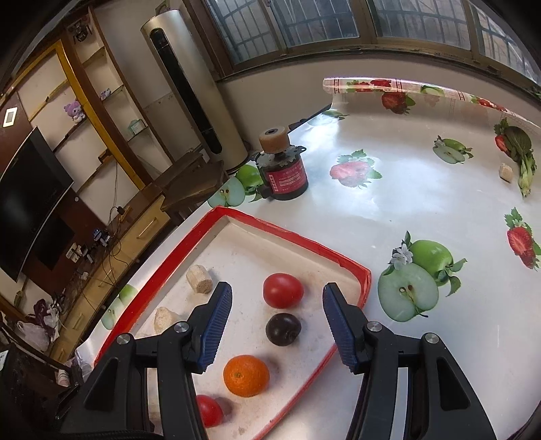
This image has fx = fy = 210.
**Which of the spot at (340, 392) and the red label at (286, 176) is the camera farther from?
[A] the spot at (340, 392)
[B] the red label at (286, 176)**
[B] the red label at (286, 176)

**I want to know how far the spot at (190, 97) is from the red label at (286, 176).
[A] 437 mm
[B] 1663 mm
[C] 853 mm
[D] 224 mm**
[B] 1663 mm

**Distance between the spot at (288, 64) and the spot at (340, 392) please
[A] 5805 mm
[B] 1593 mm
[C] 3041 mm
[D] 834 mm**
[B] 1593 mm

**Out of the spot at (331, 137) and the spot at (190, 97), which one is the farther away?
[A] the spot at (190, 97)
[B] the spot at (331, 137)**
[A] the spot at (190, 97)

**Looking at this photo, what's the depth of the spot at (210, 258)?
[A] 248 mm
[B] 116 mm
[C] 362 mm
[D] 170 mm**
[A] 248 mm

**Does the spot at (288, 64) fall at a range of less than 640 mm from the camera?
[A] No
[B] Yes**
[A] No

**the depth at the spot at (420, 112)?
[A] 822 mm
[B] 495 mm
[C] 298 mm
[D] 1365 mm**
[C] 298 mm

